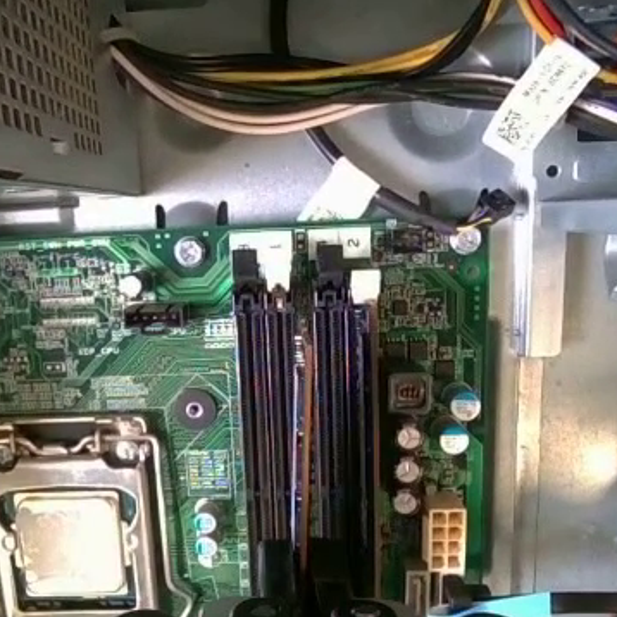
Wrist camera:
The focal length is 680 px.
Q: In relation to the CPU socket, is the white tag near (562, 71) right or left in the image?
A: right
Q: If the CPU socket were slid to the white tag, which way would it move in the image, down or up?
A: up
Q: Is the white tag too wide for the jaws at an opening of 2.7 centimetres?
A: No.
